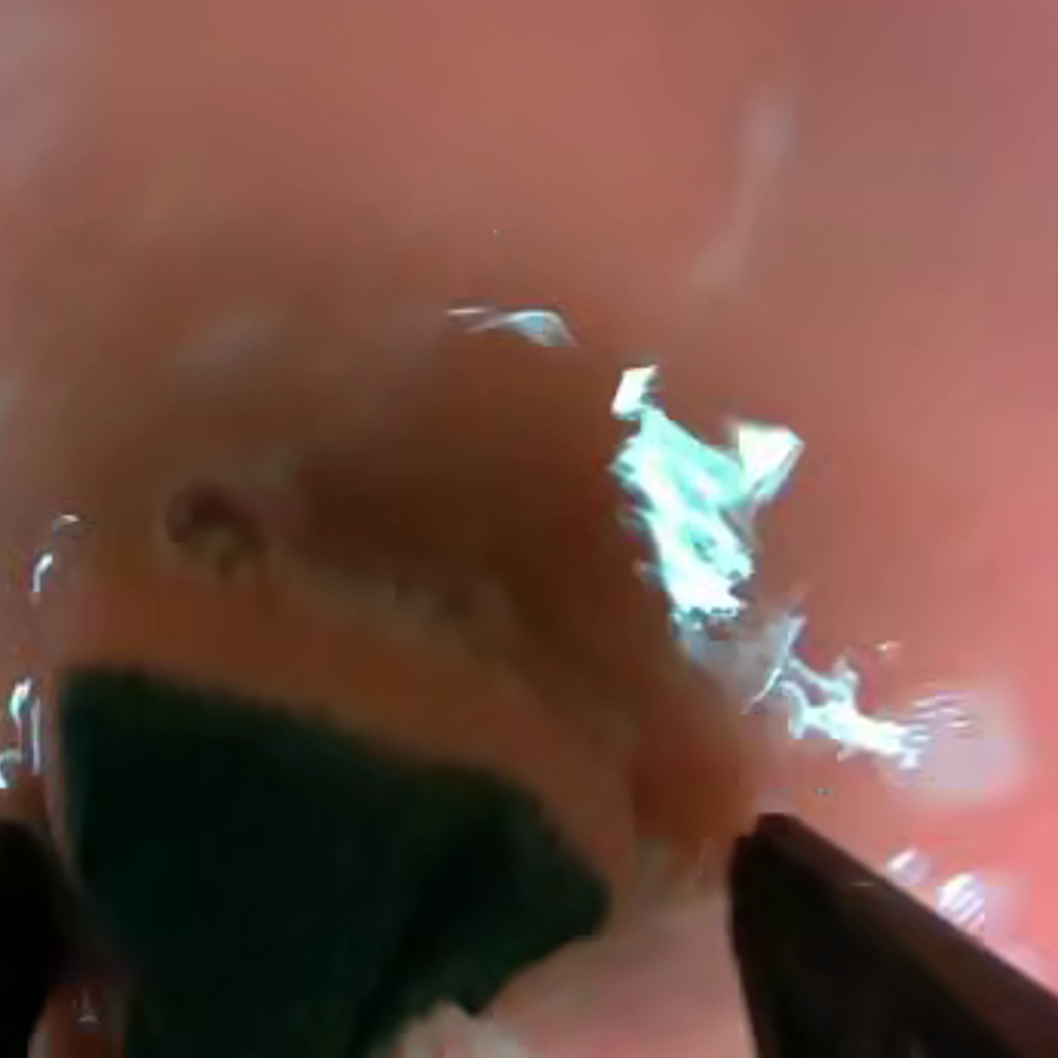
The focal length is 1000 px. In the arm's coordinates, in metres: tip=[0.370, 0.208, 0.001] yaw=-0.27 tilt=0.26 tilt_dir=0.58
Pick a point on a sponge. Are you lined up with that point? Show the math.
Sponge: pixel (320, 878)
Going straight down, the gripper lands at: (389, 862)
Error right in the image ~ -0.008 m
Error up in the image ~ 0.006 m
Image right, in the arm's axes = (cos(yaw), sin(yaw)) = (cos(-0.27), sin(-0.27)) = (0.964, -0.267)
Image up, in the arm's axes = (-sin(yaw), cos(yaw)) = (0.267, 0.964)
Move = error right * image right + error up * image up = -0.008 * (0.964, -0.267) + 0.006 * (0.267, 0.964) = (-0.006, 0.008) m
New position = tip + move = (0.370, 0.208) + (-0.006, 0.008) = (0.364, 0.216) m
Distance to move = sqrt((-0.006)**2 + 0.008**2) = 0.010 m
Lined up (within 0.02 m)? 0.010 < 0.02, so yes
